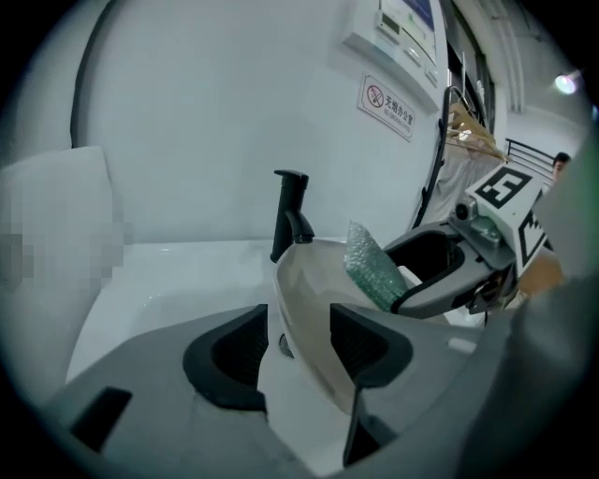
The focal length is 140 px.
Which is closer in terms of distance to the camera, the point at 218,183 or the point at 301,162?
the point at 218,183

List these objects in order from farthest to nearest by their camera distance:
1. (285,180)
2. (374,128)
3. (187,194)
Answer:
1. (374,128)
2. (187,194)
3. (285,180)

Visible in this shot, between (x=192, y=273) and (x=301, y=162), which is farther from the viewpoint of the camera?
(x=301, y=162)

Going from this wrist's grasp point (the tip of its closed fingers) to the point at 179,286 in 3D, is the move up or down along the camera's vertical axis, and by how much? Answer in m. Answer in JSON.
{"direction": "down", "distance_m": 0.034}

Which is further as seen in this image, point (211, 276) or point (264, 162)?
point (264, 162)

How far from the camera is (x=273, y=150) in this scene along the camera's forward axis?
0.267 m

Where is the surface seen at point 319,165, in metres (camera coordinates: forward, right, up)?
(0.312, 0.045, 0.172)

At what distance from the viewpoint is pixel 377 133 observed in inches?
12.40

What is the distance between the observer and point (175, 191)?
23.4cm

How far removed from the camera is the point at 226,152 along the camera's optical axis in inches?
9.40

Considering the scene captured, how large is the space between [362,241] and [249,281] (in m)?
0.212

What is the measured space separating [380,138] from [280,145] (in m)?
0.293

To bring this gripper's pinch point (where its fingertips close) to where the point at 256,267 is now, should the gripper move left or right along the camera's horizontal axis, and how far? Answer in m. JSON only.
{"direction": "left", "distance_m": 0.097}

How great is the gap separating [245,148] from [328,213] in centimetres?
25.7

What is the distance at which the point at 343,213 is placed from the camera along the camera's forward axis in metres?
0.400

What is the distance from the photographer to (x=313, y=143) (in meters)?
0.286

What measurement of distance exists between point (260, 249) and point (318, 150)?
266 mm

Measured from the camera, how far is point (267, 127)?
0.792 ft

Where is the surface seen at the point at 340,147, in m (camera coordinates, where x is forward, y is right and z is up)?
(0.308, 0.098, 0.224)

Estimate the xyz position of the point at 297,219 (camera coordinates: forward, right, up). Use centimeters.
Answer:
(18.7, -0.5, 2.4)

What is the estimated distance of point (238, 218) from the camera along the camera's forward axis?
307 millimetres

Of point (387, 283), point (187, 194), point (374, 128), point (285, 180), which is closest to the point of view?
point (387, 283)

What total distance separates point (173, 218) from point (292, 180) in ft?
0.933

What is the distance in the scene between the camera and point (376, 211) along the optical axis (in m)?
0.445

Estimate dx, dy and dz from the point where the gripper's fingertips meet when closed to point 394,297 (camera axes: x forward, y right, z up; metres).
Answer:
(-0.001, 0.077, -0.002)

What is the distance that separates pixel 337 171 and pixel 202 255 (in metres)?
0.369

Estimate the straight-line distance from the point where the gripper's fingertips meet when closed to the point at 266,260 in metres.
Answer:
0.202
